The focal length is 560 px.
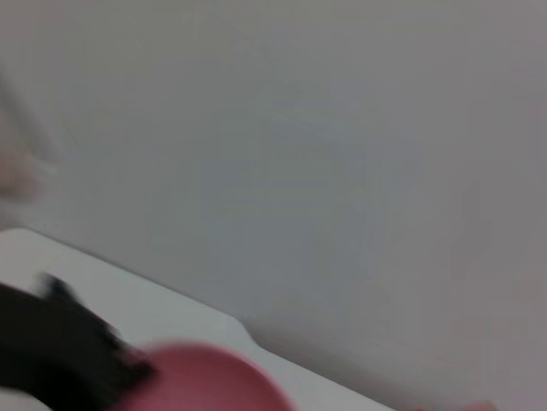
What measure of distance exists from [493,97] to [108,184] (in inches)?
16.12

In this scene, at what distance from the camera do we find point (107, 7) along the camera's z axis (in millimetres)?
508

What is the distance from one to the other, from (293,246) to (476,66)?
0.229m

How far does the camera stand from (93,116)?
0.583 metres

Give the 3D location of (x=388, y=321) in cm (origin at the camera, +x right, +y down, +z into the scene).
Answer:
(10.2, 10.2, 50.1)

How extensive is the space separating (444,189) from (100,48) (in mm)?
339

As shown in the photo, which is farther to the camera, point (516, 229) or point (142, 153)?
point (142, 153)

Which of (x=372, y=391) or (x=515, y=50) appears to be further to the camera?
(x=372, y=391)

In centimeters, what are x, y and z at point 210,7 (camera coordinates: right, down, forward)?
(-5.0, -15.9, 45.8)

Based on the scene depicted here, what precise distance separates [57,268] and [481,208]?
494 mm

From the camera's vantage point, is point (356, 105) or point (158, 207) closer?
point (356, 105)

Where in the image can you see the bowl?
(196, 392)

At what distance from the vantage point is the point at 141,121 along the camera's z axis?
1.816 ft

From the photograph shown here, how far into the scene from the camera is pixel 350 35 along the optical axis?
40.9 cm

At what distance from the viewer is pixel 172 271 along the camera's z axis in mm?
639

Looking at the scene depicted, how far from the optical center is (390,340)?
1.668ft

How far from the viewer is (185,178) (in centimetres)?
55.9

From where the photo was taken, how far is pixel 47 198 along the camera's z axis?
69.0 cm
